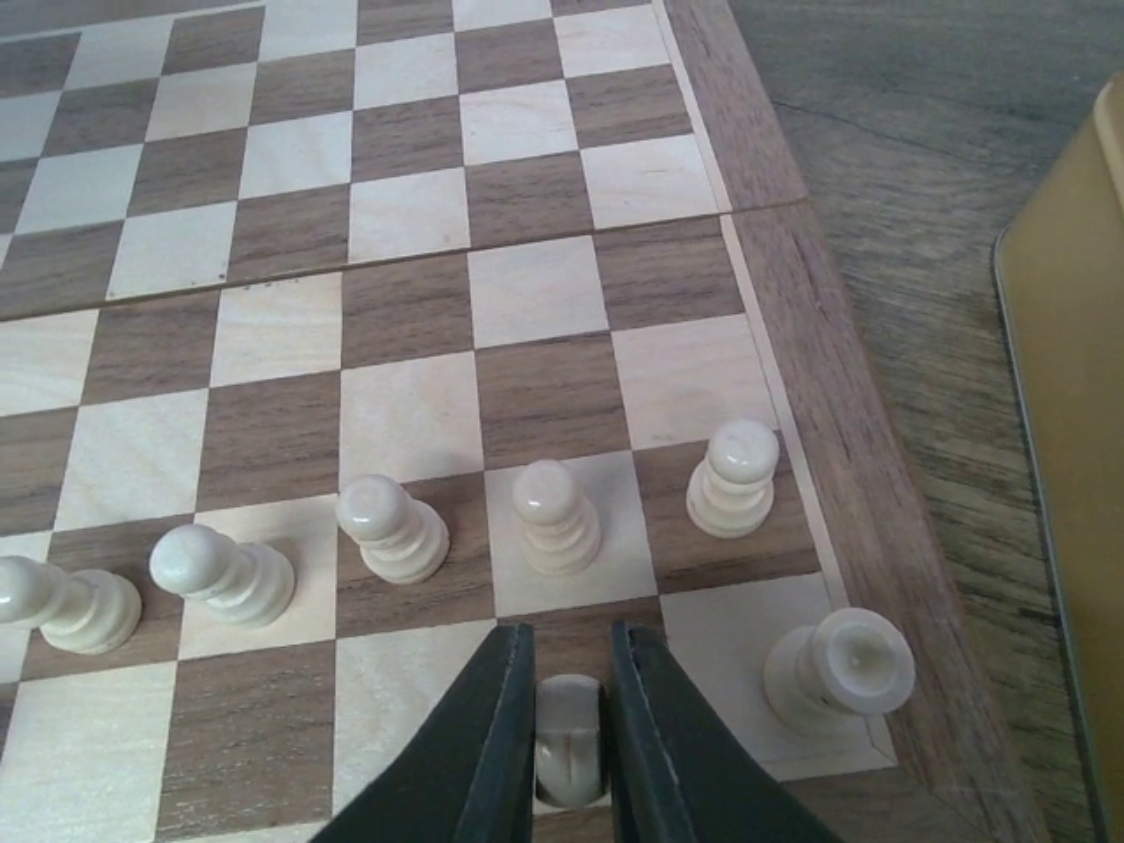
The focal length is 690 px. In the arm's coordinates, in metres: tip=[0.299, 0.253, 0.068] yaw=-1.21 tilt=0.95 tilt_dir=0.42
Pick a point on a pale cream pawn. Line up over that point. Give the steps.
Pale cream pawn: pixel (88, 610)
Where the gripper would land: (570, 668)
Gap right in the picture ≈ -0.089 m
Gap up in the picture ≈ 0.012 m
Picture right, in the arm's axes = (cos(yaw), sin(yaw)) = (cos(-1.21), sin(-1.21)) = (0.353, -0.936)
Picture up, in the arm's axes = (-sin(yaw), cos(yaw)) = (0.936, 0.353)
Move = gap right * picture right + gap up * picture up = -0.089 * (0.353, -0.936) + 0.012 * (0.936, 0.353) = (-0.020, 0.088) m
Goal = tip + move = (0.299, 0.253) + (-0.020, 0.088) = (0.279, 0.341) m
Length of the move = sqrt((-0.020)^2 + 0.088^2) = 0.090 m
Already lined up (within 0.02 m)? 0.090 >= 0.02, so no
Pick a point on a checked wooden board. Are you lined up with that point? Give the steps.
Checked wooden board: pixel (434, 244)
Where the gripper would land: (570, 668)
Gap right in the picture ≈ -0.036 m
Gap up in the picture ≈ 0.103 m
Picture right, in the arm's axes = (cos(yaw), sin(yaw)) = (cos(-1.21), sin(-1.21)) = (0.353, -0.936)
Picture up, in the arm's axes = (-sin(yaw), cos(yaw)) = (0.936, 0.353)
Move = gap right * picture right + gap up * picture up = -0.036 * (0.353, -0.936) + 0.103 * (0.936, 0.353) = (0.084, 0.070) m
Goal = tip + move = (0.299, 0.253) + (0.084, 0.070) = (0.383, 0.323) m
Length of the move = sqrt(0.084^2 + 0.070^2) = 0.109 m
Lined up (within 0.02 m)? 0.109 >= 0.02, so no
